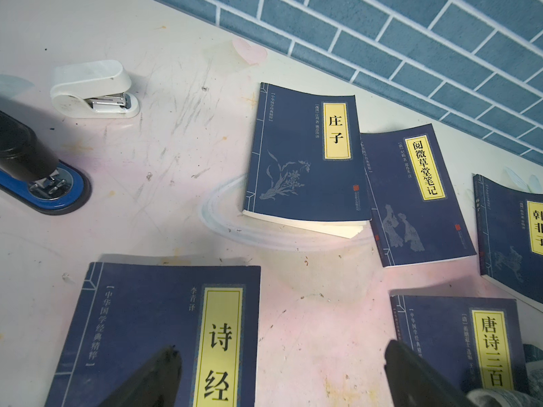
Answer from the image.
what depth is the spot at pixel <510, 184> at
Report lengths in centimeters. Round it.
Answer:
approximately 41 centimeters
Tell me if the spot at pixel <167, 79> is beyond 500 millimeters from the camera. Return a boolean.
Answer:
false
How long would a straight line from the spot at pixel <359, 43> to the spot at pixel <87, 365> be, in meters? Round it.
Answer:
approximately 0.48 meters
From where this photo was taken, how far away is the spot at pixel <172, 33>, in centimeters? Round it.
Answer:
approximately 32 centimeters
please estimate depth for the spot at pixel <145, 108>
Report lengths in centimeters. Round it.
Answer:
approximately 26 centimeters
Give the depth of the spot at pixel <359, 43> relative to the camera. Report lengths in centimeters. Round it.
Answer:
approximately 37 centimeters
